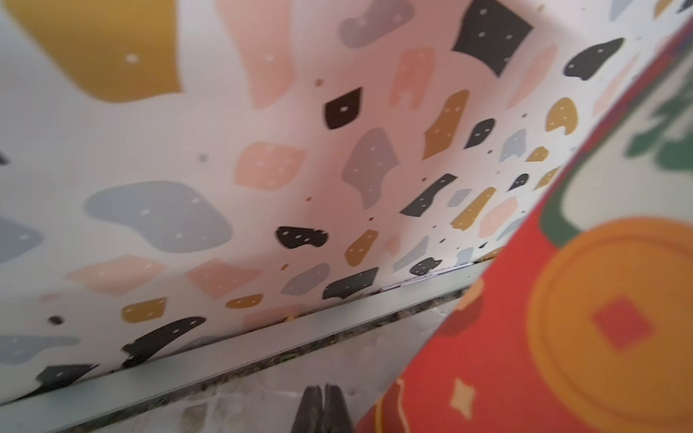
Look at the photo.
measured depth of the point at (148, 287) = 6.1 inches.
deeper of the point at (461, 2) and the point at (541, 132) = The point at (541, 132).
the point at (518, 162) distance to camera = 10.7 inches.
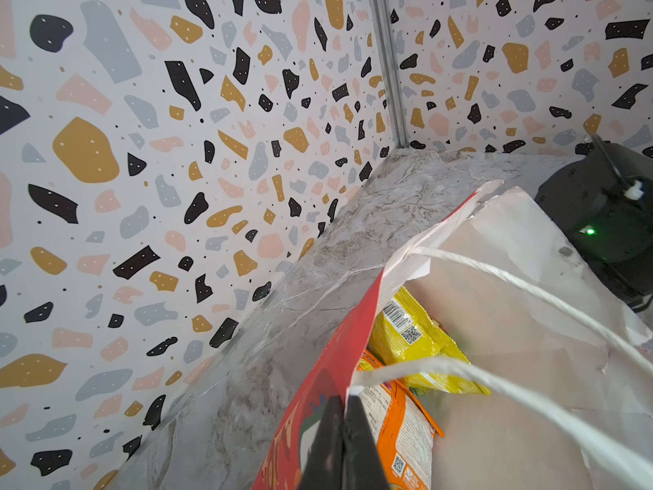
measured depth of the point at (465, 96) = 24.2 inches.
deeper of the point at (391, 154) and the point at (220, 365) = The point at (391, 154).
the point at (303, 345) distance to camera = 17.7 inches.
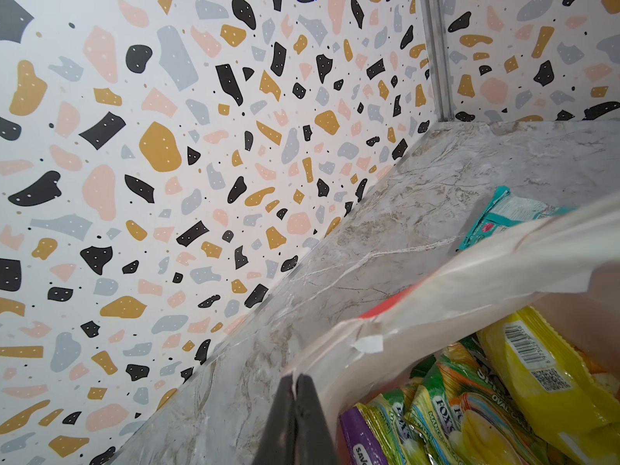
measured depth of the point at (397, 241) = 19.3 inches.
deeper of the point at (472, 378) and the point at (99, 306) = The point at (99, 306).
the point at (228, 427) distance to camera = 15.3 inches.
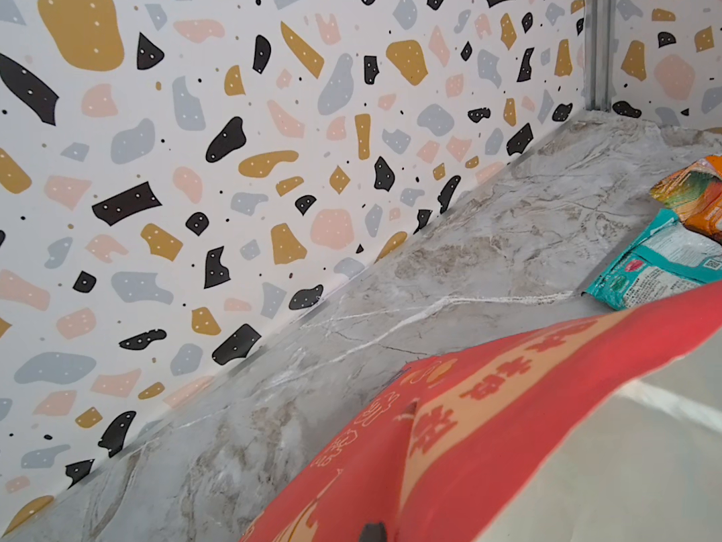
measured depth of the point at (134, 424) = 20.0 inches.
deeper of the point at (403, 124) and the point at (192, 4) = The point at (403, 124).
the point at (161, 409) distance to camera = 20.4 inches.
